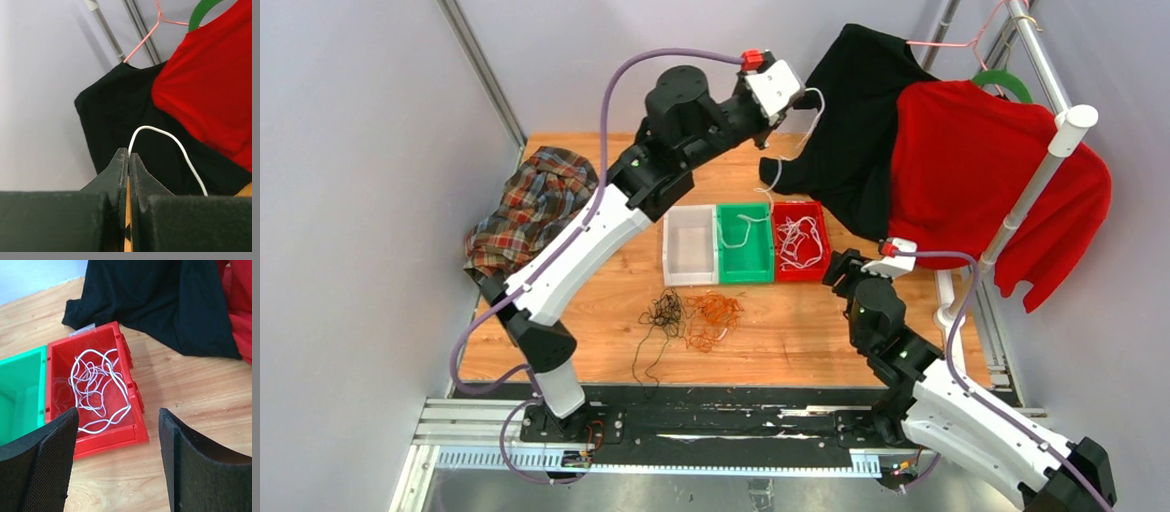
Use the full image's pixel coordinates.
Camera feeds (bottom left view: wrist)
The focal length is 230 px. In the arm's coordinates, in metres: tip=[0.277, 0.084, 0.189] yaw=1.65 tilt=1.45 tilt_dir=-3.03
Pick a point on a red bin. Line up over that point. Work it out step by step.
Red bin: at (116, 439)
Where the gripper would land: (161, 472)
Gap right in the picture ≈ -0.049 m
Gap up in the picture ≈ 0.036 m
Picture right, in the arm's axes = (cos(yaw), sin(yaw)) = (cos(1.65), sin(1.65)) = (-0.079, 0.997)
Picture up, in the arm's axes = (-sin(yaw), cos(yaw)) = (-0.997, -0.079)
Move = gap right * picture right + gap up * picture up = -0.049 * (-0.079, 0.997) + 0.036 * (-0.997, -0.079) = (-0.032, -0.052) m
Target = tip + move = (0.277, 0.084) + (-0.032, -0.052) = (0.245, 0.032) m
Distance to move = sqrt((-0.032)^2 + (-0.052)^2) = 0.061 m
Lined up before moving (within 0.02 m)? 0.061 >= 0.02, so no
